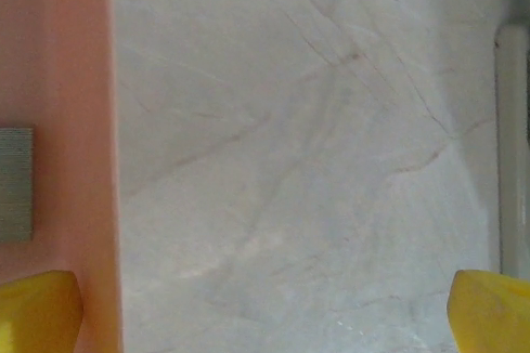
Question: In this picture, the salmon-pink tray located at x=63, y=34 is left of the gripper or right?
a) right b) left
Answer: b) left

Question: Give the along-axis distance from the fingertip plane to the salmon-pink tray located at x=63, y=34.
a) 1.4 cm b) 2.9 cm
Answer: b) 2.9 cm

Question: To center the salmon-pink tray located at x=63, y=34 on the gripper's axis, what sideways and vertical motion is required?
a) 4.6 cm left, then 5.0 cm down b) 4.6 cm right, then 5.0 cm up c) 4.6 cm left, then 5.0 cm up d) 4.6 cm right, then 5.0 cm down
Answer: c) 4.6 cm left, then 5.0 cm up

